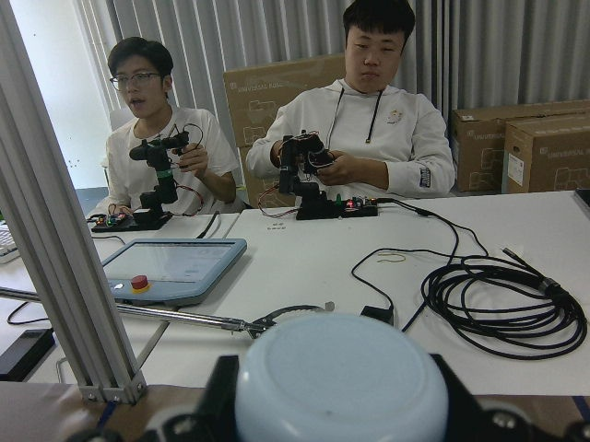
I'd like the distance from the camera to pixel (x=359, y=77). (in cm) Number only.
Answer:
127.4
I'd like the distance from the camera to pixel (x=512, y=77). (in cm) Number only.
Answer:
286.0
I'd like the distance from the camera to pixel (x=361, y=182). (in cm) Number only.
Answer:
121.1
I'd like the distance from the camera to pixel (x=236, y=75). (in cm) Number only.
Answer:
260.8
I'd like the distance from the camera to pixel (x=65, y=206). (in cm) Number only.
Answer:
38.3
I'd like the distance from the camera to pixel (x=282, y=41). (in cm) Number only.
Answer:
292.2
